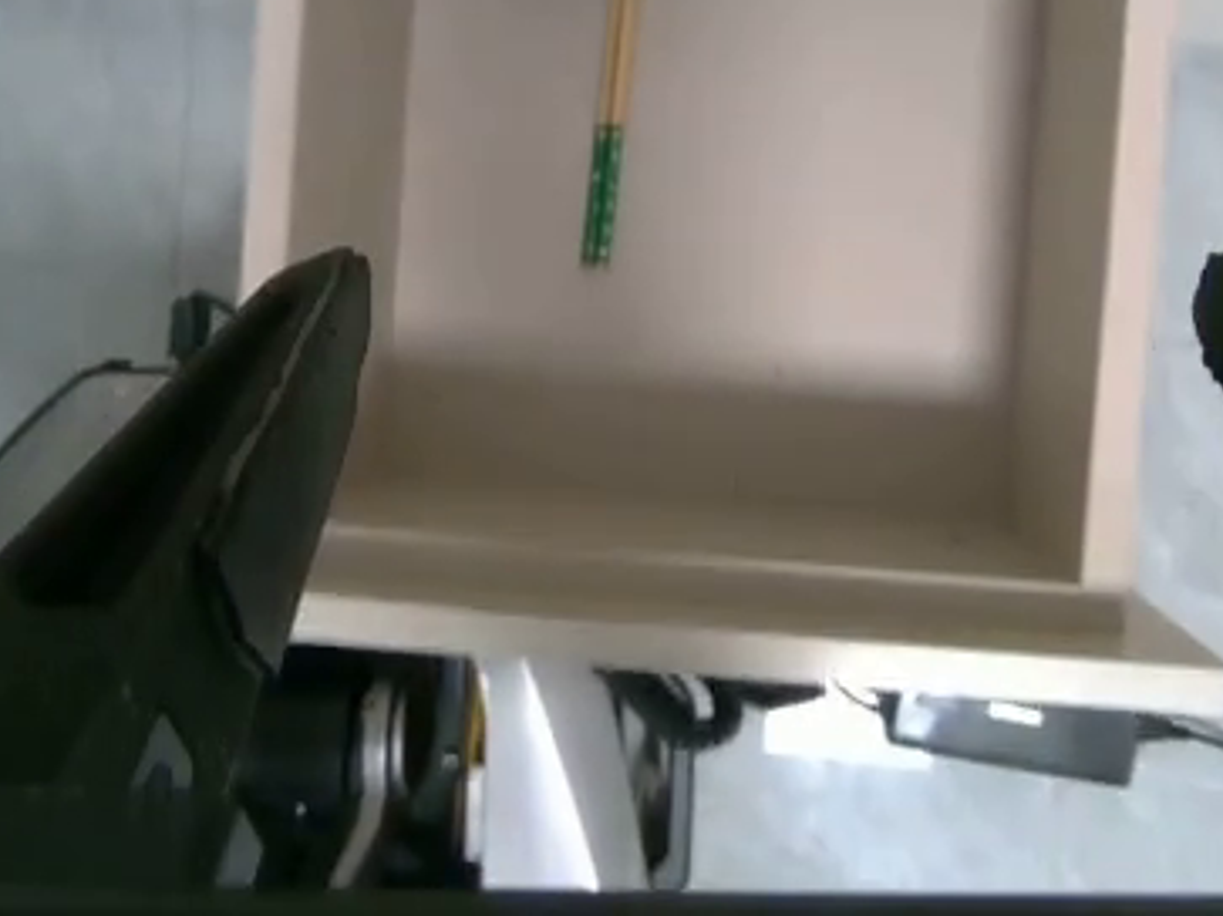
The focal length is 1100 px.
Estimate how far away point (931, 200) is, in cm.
59.5
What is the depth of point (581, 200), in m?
0.60
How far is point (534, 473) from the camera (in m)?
0.59
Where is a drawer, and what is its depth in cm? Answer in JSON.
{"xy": [749, 456], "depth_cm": 58.0}
